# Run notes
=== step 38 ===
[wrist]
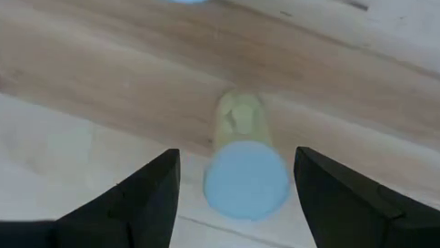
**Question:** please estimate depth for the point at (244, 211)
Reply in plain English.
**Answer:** From the viewpoint of this photo, the point at (244, 211) is 0.089 m away.

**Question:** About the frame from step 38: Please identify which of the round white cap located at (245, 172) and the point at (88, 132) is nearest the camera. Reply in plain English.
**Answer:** For the round white cap located at (245, 172) versus the point at (88, 132), closer to the camera is the round white cap located at (245, 172).

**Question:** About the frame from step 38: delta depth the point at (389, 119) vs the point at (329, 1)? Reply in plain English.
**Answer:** Seen from the camera, the point at (389, 119) lies further off than the point at (329, 1) by about 0.022 m.

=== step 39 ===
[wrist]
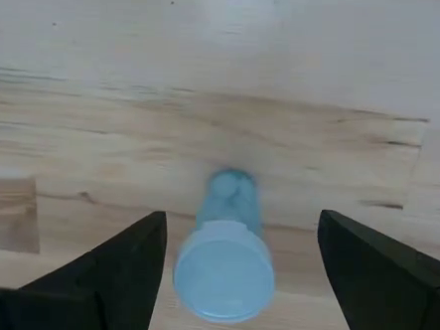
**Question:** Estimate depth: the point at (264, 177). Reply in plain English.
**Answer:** In camera coordinates, the point at (264, 177) has a depth of 0.135 m.

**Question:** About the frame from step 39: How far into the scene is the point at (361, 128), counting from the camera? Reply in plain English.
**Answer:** The estimated depth of the point at (361, 128) from the camera is 0.126 m.

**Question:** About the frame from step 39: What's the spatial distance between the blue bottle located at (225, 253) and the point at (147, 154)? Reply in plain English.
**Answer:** The distance separating the blue bottle located at (225, 253) and the point at (147, 154) is roughly 0.073 m.

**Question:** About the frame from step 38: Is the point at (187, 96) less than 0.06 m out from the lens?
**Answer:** No

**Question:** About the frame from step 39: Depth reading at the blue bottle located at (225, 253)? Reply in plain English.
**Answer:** The camera is separated from the blue bottle located at (225, 253) by 0.075 m.

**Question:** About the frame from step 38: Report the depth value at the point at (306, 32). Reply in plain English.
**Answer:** The range from the camera to the point at (306, 32) is 0.127 m.

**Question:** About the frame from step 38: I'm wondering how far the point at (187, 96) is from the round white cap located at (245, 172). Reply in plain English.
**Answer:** The straight-line distance between the round white cap located at (245, 172) and the point at (187, 96) is 0.066 m.

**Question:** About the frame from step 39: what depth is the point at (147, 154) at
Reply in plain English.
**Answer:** The point at (147, 154) lies at roughly 0.136 m from the camera.

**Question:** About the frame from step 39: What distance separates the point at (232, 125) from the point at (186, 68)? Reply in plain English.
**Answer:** The distance separating the point at (232, 125) and the point at (186, 68) is roughly 0.029 m.

